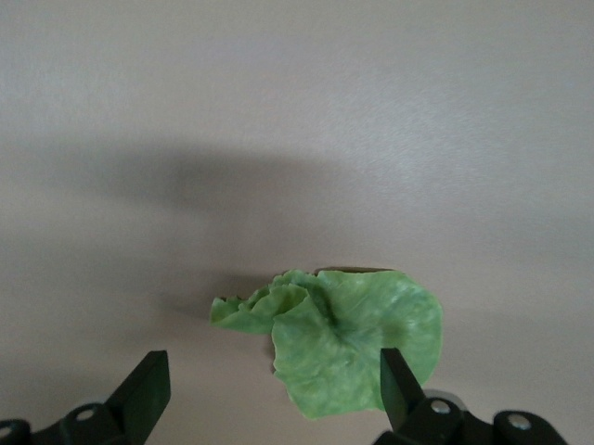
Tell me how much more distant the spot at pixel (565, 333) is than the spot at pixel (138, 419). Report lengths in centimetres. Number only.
10.5
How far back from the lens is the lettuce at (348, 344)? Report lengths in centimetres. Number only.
22.8
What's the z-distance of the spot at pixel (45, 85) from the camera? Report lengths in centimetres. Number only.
21.1
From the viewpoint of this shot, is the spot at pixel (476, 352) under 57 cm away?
yes
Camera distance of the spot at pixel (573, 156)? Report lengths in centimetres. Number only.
20.7
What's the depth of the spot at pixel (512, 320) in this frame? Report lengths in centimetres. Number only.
22.5
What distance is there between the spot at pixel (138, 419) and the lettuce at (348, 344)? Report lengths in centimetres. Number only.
13.8
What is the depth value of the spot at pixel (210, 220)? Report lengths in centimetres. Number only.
22.2
